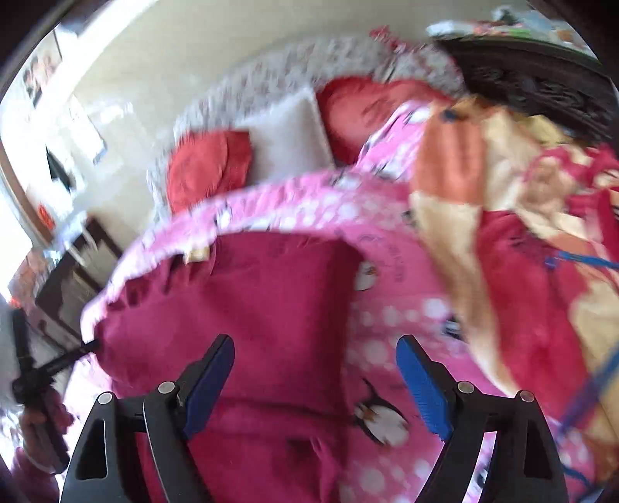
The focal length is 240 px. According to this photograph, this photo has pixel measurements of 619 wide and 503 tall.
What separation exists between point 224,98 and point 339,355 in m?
0.889

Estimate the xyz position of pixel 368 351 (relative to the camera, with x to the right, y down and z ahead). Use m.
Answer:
(0.045, 0.059, 0.176)

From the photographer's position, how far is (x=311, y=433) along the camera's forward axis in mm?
127

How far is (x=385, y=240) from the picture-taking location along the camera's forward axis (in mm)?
201

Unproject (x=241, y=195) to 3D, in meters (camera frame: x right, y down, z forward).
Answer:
(-0.112, -0.128, 0.359)

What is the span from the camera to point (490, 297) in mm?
150

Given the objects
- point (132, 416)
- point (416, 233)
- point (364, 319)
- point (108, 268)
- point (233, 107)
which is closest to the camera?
point (132, 416)

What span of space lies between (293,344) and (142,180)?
4.978 ft

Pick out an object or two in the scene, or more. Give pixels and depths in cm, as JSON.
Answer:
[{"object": "garment", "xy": [252, 302], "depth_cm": 18.0}]

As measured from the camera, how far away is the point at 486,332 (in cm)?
13.0

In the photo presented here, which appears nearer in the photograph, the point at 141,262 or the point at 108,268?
the point at 141,262

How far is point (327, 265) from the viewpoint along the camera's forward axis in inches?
6.84

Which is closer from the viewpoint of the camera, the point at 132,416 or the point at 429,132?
the point at 132,416

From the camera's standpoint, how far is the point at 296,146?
23.47 inches

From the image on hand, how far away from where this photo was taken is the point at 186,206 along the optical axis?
642mm

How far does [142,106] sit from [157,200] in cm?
59.4

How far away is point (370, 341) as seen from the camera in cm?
17.8

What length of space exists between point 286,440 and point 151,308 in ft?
0.684
